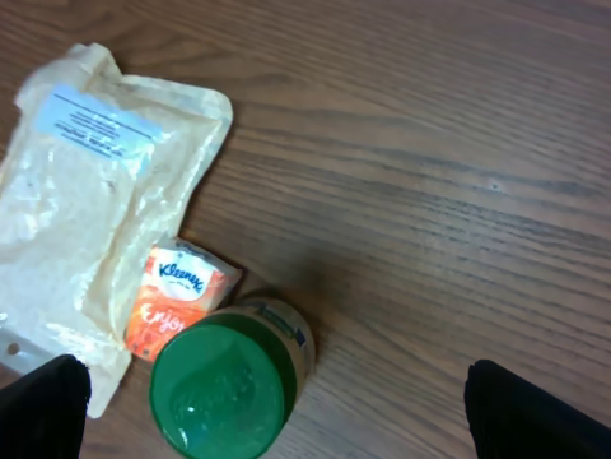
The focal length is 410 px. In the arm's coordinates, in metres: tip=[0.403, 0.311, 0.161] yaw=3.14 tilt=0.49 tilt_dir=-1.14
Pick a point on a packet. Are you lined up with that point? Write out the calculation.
Packet: pixel (189, 279)
Going straight down, the gripper lands at: (345, 288)
Error right in the picture ~ -0.089 m
Error up in the picture ~ 0.005 m
Picture right, in the arm's axes = (cos(yaw), sin(yaw)) = (cos(3.14), sin(3.14)) = (-1.000, 0.002)
Picture up, in the arm's axes = (-sin(yaw), cos(yaw)) = (-0.002, -1.000)
Move = error right * picture right + error up * picture up = -0.089 * (-1.000, 0.002) + 0.005 * (-0.002, -1.000) = (0.089, -0.005) m
New position = tip + move = (0.403, 0.311) + (0.089, -0.005) = (0.492, 0.306) m
Length of the move = sqrt(0.089**2 + (-0.005)**2) = 0.089 m
Lined up (within 0.02 m)? 0.089 >= 0.02, so no
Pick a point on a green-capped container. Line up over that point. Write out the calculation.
Green-capped container: pixel (233, 364)
Going straight down, the gripper lands at: (345, 288)
Error right in the picture ~ -0.041 m
Error up in the picture ~ -0.025 m
Picture right, in the arm's axes = (cos(yaw), sin(yaw)) = (cos(3.14), sin(3.14)) = (-1.000, 0.002)
Picture up, in the arm's axes = (-sin(yaw), cos(yaw)) = (-0.002, -1.000)
Move = error right * picture right + error up * picture up = -0.041 * (-1.000, 0.002) + (-0.025) * (-0.002, -1.000) = (0.041, 0.025) m
New position = tip + move = (0.403, 0.311) + (0.041, 0.025) = (0.444, 0.336) m
Length of the move = sqrt(0.041**2 + 0.025**2) = 0.048 m
Lined up already (within 0.02 m)? 0.048 >= 0.02, so no
